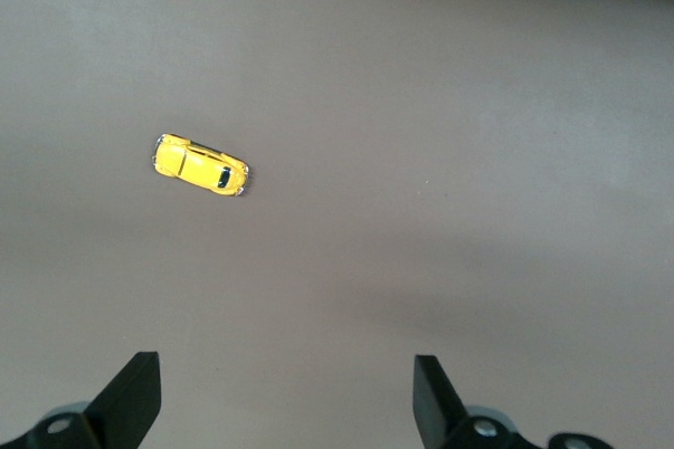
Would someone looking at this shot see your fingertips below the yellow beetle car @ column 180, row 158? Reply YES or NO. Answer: YES.
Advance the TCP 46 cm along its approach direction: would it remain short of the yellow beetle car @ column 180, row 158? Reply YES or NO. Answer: NO.
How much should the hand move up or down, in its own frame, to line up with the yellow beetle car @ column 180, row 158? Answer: 7.7 cm up.
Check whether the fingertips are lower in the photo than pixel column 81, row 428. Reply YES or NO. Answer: NO.
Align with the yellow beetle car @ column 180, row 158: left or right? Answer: Left.
